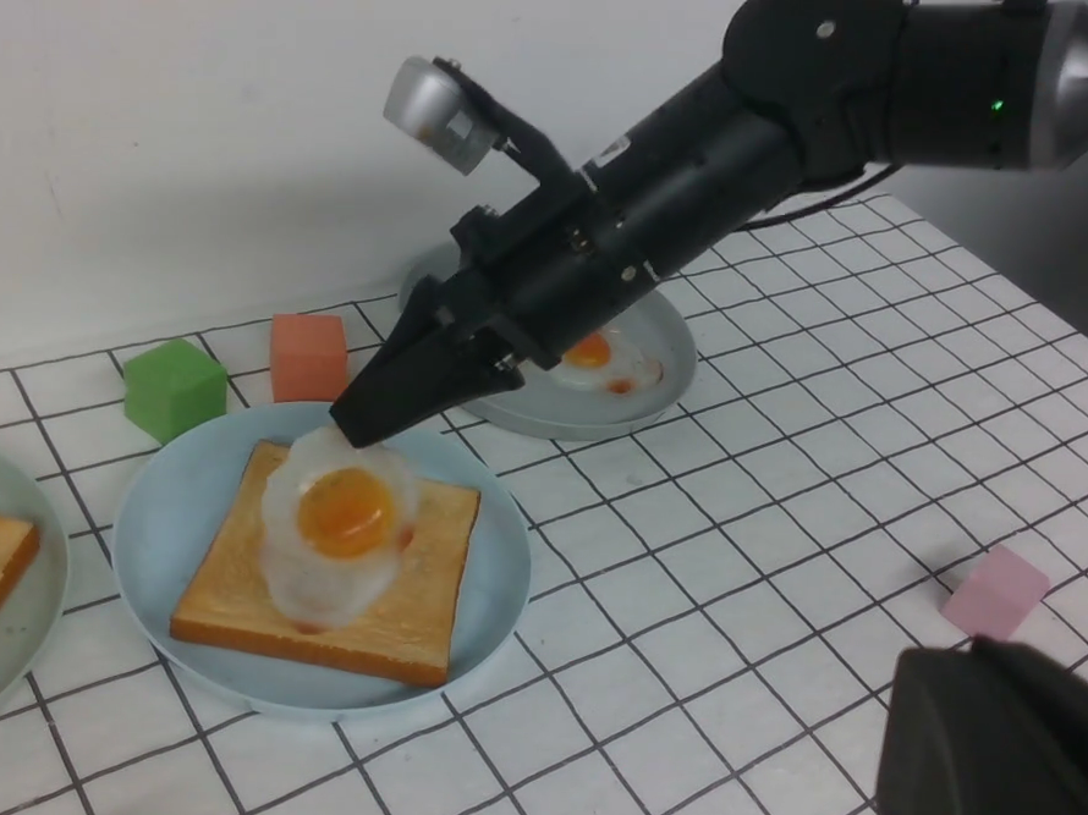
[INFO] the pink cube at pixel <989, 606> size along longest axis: 5.0 cm
